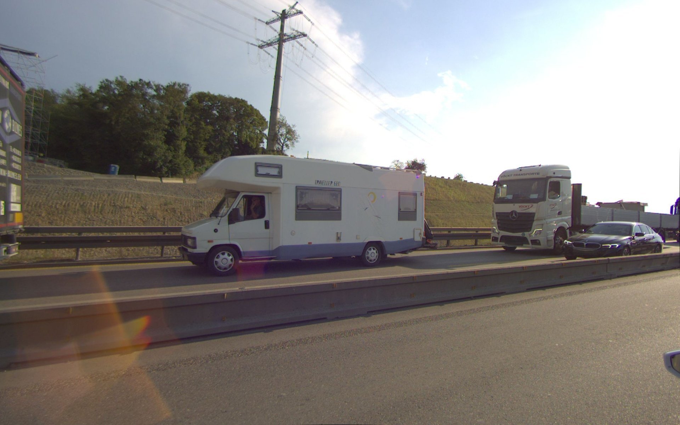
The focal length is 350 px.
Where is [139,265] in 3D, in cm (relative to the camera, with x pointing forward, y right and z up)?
(867, -506, -120)

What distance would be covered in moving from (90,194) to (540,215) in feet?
206

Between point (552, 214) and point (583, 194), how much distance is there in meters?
2.83

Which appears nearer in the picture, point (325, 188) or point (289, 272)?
point (289, 272)

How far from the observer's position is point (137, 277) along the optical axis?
7125 millimetres

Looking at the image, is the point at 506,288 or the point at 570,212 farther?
the point at 570,212

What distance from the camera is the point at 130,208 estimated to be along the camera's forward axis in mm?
55980

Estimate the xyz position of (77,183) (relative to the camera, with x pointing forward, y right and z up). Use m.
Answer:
(56.16, -42.68, 4.89)

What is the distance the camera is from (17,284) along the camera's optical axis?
6.28 m

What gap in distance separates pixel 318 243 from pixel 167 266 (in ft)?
12.3

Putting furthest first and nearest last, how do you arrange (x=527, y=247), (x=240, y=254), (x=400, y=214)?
(x=527, y=247) > (x=400, y=214) > (x=240, y=254)

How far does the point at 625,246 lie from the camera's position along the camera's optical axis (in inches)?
471

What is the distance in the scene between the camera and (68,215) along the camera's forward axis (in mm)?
50571

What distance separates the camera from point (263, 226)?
8.39m

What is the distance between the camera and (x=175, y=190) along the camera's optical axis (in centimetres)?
6575

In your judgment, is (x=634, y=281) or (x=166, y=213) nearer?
(x=634, y=281)

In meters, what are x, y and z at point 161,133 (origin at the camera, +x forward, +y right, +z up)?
(73.54, -38.14, 16.50)

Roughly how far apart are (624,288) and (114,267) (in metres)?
11.4

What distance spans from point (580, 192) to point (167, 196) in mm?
61950

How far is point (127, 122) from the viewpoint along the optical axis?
234 ft

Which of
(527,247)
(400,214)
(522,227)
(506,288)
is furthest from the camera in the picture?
(527,247)

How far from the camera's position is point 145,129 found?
70838 mm

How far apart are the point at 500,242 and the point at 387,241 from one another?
854 centimetres
